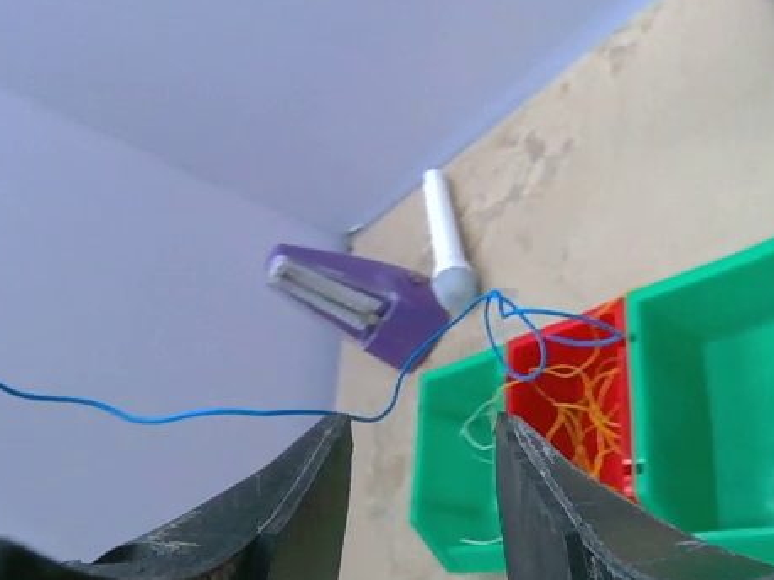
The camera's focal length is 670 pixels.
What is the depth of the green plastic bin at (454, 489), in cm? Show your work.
Physical size ≈ 18.4 cm
Edge pixels: (456, 363), (456, 572)
Size in the image = 572 - 363 = 209 px
Depth = focal length · physical size / size in the image = 670 · 18.4 / 209 = 59.0 cm
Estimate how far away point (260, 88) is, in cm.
83.3
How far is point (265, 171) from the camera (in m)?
0.973
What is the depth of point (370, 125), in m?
0.875
